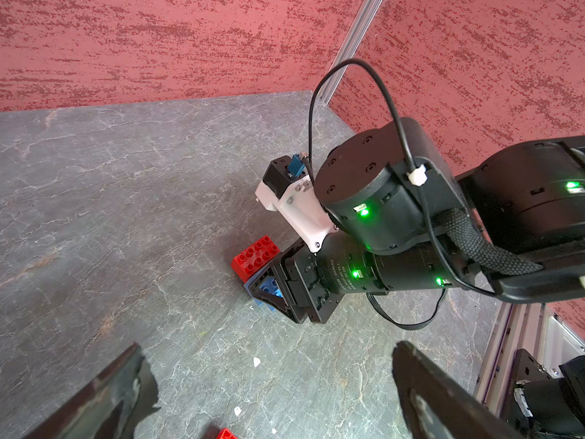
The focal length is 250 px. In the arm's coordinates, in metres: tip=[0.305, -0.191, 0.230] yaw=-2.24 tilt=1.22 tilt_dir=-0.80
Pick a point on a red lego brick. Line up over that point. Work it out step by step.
Red lego brick: pixel (258, 254)
Spot straight below the gripper: (193, 414)
Error right in the picture ≈ 0.050 m
Error up in the picture ≈ 0.163 m
Picture right, in the arm's axes = (cos(yaw), sin(yaw)) = (cos(-2.24), sin(-2.24)) = (-0.620, -0.784)
Picture up, in the arm's axes = (-sin(yaw), cos(yaw)) = (0.784, -0.620)
Move = error right · picture right + error up · picture up = 0.050 · (-0.620, -0.784) + 0.163 · (0.784, -0.620) = (0.097, -0.140) m
New position = tip + move = (0.305, -0.191) + (0.097, -0.140) = (0.402, -0.331) m
Distance to move = √(0.097² + (-0.140)²) = 0.170 m
Lined up to begin with (within 0.02 m)? 0.170 ≥ 0.02, so no
